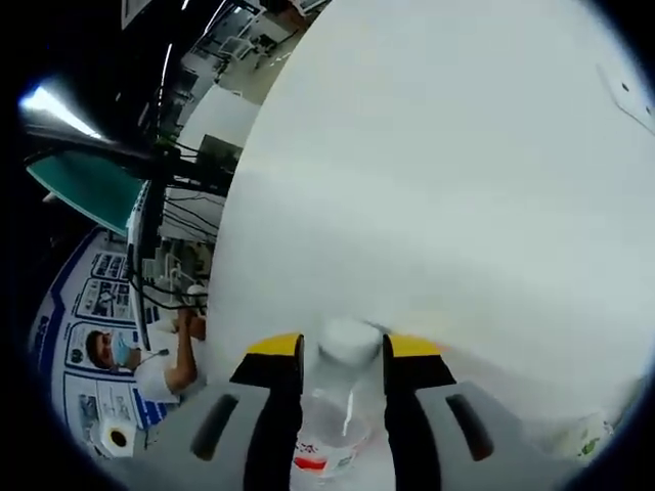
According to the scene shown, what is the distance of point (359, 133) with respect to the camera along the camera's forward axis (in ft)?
0.524

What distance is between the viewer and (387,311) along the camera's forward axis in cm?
12.6

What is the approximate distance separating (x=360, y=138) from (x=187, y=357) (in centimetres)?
94.8

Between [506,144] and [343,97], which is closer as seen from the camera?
[506,144]

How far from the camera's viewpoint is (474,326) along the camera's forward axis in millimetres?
91

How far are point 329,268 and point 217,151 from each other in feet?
5.397

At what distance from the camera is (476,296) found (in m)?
0.094

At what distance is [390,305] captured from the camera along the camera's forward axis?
125mm

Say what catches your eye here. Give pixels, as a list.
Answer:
- seated person (164, 359)

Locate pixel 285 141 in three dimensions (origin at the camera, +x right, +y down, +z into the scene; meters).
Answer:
(-0.062, -0.112, 0.228)

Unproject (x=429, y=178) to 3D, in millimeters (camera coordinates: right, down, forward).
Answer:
(55, -36, 120)

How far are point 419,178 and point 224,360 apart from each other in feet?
1.162

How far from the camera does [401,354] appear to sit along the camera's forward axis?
0.089 m

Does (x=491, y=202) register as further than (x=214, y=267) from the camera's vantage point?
No

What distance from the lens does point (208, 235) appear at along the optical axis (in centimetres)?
144.3

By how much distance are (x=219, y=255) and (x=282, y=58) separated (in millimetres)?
3257

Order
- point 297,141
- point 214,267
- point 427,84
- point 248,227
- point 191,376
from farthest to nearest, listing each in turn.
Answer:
1. point 191,376
2. point 214,267
3. point 248,227
4. point 297,141
5. point 427,84

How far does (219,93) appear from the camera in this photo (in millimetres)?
1188
